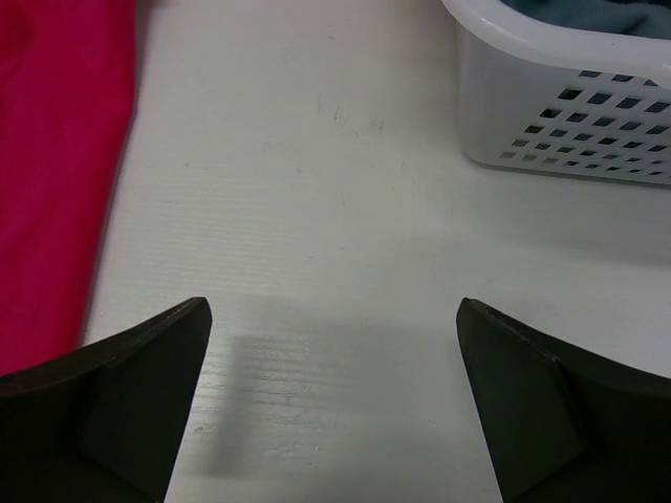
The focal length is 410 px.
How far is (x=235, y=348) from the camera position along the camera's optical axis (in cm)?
18.1

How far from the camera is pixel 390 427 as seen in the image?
168 mm

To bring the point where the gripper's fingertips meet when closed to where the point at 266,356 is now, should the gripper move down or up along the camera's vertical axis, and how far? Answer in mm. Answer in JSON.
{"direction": "down", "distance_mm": 26}

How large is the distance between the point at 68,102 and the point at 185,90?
0.063m

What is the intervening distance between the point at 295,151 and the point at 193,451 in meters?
0.153

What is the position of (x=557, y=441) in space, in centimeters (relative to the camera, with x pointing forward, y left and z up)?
(8.1, -4.5, -3.8)

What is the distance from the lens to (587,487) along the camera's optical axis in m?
0.073

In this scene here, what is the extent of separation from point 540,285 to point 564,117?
78mm

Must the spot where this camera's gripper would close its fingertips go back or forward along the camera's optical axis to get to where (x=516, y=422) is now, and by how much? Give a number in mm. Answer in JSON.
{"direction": "back", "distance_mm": 49}

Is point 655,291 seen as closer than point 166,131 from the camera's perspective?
Yes

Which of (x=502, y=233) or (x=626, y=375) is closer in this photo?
(x=626, y=375)

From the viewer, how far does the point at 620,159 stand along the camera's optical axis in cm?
19.5

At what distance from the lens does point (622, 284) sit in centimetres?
19.8

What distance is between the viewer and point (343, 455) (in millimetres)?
163

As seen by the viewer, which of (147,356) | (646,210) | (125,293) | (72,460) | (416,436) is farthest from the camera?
(646,210)

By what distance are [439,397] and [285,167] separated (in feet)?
0.450

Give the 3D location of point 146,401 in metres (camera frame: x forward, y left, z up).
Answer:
(0.101, 0.046, -0.038)

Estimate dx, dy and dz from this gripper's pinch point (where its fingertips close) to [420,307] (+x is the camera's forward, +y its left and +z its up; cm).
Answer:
(4.2, -4.1, -0.6)

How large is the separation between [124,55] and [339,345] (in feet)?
0.694

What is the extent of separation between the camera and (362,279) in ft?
0.645

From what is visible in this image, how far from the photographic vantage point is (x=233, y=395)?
17.2cm

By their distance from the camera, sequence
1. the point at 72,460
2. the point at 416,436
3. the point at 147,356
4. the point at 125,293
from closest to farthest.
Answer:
the point at 72,460 → the point at 147,356 → the point at 416,436 → the point at 125,293

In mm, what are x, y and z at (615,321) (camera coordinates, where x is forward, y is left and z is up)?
(190, -132, -33)

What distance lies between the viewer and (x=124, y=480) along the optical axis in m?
0.091

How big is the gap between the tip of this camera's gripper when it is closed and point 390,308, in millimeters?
50

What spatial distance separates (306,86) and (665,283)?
0.217 meters

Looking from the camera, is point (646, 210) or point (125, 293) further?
point (646, 210)
